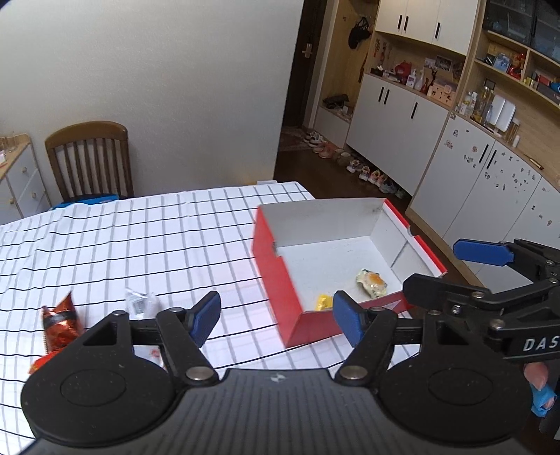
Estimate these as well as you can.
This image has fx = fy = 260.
Input: Where along the depth axis is the table @ x=140, y=238, counting from the camera?
Output: 431 mm
Input: How much distance separates the camera from the pale wrapped snack @ x=372, y=282?
Output: 397 mm
Input: what's the real distance pixel x=236, y=261 to the orange-brown packet @ x=61, y=324
Output: 294 mm
Input: Range to the red box @ x=271, y=266?
Output: 350 mm
Input: Can you tell how far the orange-brown packet @ x=61, y=324 is from the camera?
Output: 235 mm
Input: Give the depth of pixel x=383, y=321 relative to the camera.
Output: 88 mm
Input: What distance is pixel x=179, y=243 from the camera at?
Output: 440 mm
Input: Given pixel x=424, y=135 and pixel x=404, y=208, return the one closer to the camera.
Output: pixel x=424, y=135
